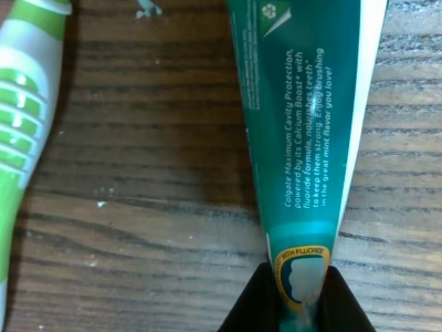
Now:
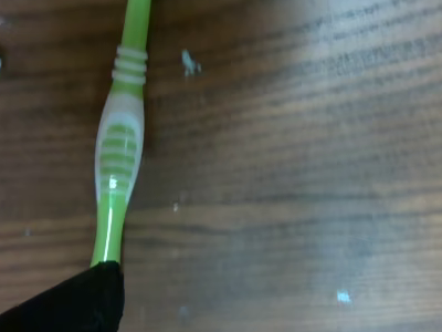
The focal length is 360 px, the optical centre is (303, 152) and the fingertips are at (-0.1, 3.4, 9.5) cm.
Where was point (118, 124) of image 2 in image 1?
[10, 68]
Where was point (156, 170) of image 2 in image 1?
[78, 147]
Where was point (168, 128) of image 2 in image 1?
[102, 91]
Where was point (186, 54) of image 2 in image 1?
out of view
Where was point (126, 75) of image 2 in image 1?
out of view
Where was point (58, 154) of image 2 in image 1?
out of view
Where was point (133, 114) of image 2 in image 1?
[38, 58]
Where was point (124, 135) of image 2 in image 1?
[17, 86]
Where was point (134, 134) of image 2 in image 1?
[36, 88]
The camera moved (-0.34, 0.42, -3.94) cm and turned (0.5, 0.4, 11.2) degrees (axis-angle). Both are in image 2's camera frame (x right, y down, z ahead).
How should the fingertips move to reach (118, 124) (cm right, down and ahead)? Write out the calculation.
Match in image 1: (10, 68)
Lens distortion: small
With the camera's turn undone = (10, 68) rotated by (-0.5, -0.4, -11.2) degrees = (-4, 130)
Shift in x = -4 - 118 = -122 px
Pixels from centre = -4 - 303 = -307 px
Depth = (focal length × move right - pixels from centre × move ahead) / shift = (360 × (-0.34) - (-307) × (-3.94)) / (-122) = (-122.4 - 1209.58) / (-122) = -1331.98 / (-122) = 10.9 cm
Right of the camera = (x - centre x) × depth / focal length = (118 - 303) × 10.9 / 360 = -5.6 cm
Down from the camera = (y - centre y) × depth / focal length = (124 - 152) × 10.9 / 360 = -0.8 cm
From the fingertips = (right, down, depth) - fingertips = (-5.6, -0.8, 10.9) - (-0.1, 3.4, 9.5) = (-5.5, -4.2, 1.4) cm
Between the fingers? no
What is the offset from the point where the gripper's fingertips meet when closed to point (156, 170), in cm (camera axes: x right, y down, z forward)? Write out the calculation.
Match in image 1: (78, 147)
Lens distortion: small
With the camera's turn undone = (78, 147) rotated by (-0.5, -0.4, -11.2) degrees = (78, 194)
Shift in x = 78 - 156 = -78 px
Pixels from centre = 78 - 303 = -225 px
Depth = (focal length × move right - pixels from centre × move ahead) / shift = (360 × (-0.34) - (-225) × (-3.94)) / (-78) = (-122.4 - 886.5) / (-78) = -1008.9 / (-78) = 12.9 cm
Right of the camera = (x - centre x) × depth / focal length = (156 - 303) × 12.9 / 360 = -5.3 cm
Down from the camera = (y - centre y) × depth / focal length = (170 - 152) × 12.9 / 360 = 0.6 cm
From the fingertips = (right, down, depth) - fingertips = (-5.3, 0.6, 12.9) - (-0.1, 3.4, 9.5) = (-5.2, -2.8, 3.4) cm
Between the fingers? no
